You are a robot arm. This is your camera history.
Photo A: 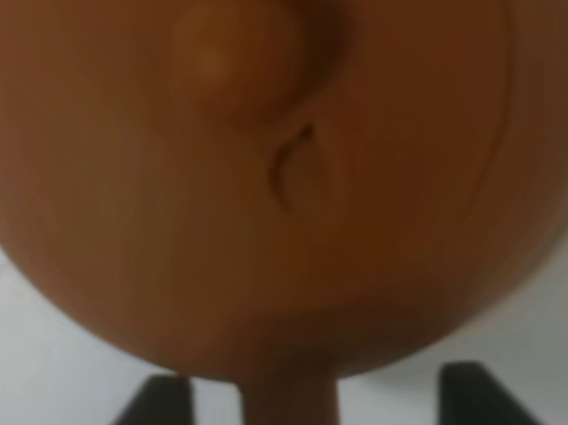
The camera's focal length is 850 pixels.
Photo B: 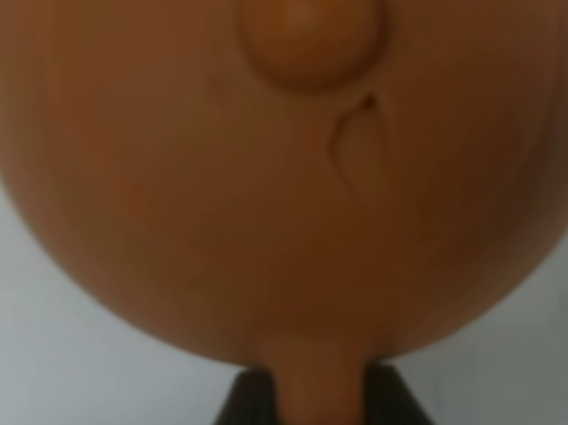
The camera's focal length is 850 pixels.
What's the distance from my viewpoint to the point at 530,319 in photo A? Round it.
0.16 m.
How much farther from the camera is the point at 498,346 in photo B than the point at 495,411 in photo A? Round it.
0.07 m.
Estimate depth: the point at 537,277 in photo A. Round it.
0.16 m.
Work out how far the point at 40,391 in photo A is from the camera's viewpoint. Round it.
0.17 m.
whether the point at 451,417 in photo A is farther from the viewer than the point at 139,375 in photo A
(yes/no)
No.
